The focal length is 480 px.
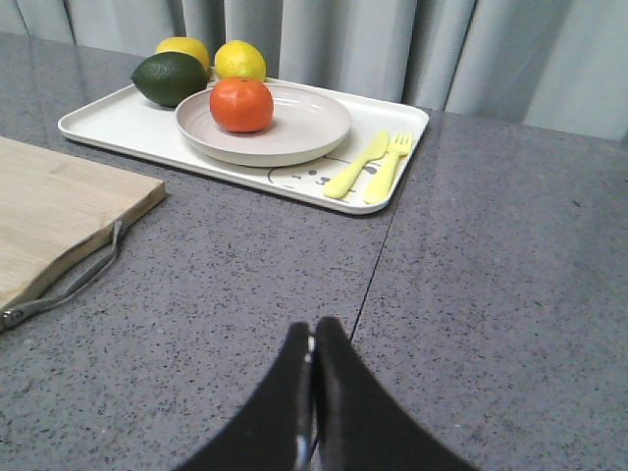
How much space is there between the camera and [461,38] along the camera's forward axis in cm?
62.6

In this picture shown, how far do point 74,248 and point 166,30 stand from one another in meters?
0.499

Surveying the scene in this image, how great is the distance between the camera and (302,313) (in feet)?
1.121

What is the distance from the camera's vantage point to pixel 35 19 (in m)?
0.804

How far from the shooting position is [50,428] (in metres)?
0.263

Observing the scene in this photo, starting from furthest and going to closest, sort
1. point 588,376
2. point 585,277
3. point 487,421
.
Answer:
point 585,277 > point 588,376 > point 487,421

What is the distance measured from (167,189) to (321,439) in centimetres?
41.2

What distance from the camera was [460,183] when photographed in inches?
19.97

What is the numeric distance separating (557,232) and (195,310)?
329 millimetres

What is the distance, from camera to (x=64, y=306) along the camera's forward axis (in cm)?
33.5

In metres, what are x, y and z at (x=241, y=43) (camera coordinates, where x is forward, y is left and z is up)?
(0.639, 0.091, 0.237)

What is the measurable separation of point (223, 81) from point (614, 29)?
1.533 feet

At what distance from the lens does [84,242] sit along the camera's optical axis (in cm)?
36.9

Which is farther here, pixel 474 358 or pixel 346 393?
pixel 474 358

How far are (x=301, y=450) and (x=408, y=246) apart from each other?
1.174ft

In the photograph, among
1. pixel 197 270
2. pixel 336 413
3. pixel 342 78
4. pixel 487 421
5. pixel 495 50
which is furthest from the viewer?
pixel 342 78

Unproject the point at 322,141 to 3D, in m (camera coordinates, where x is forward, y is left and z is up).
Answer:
(0.556, -0.013, 0.095)

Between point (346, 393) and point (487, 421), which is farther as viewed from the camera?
point (487, 421)

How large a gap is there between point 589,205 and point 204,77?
46.0 centimetres

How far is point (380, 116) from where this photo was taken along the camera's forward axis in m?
0.634

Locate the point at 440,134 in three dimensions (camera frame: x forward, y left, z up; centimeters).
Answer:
(60.6, -16.1, 11.1)

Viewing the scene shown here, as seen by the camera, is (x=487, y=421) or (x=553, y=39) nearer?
(x=487, y=421)

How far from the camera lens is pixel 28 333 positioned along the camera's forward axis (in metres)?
0.314
